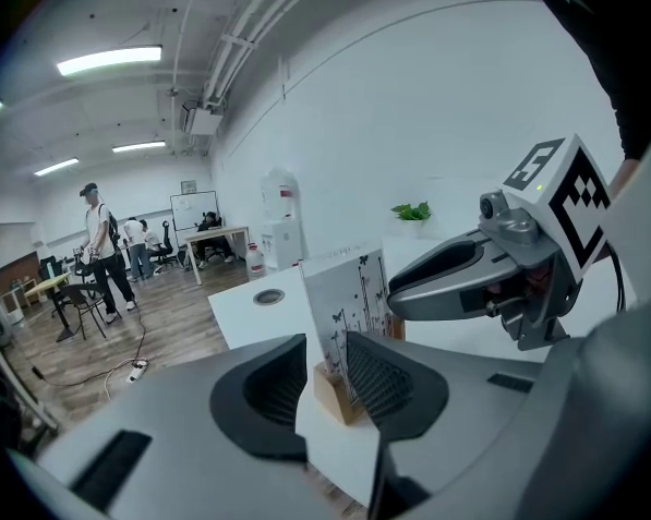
(1) the surface at <219, 288> further from lens than the surface at <230, 148>
Return a boolean.
Solution: false
(2) Could you figure out which of the surface at <436, 339> and the surface at <305, 174> is farther away?
Solution: surface at <305, 174>
(3) Report the point-to-point distance between the surface at <305, 174> and the surface at <230, 148>. Give it in feet.
Solution: 7.3
(4) Seen from the camera, which is farther off, the surface at <334, 181> or the surface at <455, 228>?
Solution: surface at <334, 181>
(5) Estimate how far from the lens the surface at <234, 189> is. Give it in feet.
Solution: 8.0
(6) Distance, the surface at <455, 228> to the surface at <219, 288>, in feet?
Solution: 8.0
(7) Please compute the straight-line distance between the surface at <234, 189> and the surface at <334, 181>. Give it in feet.
Solution: 7.2
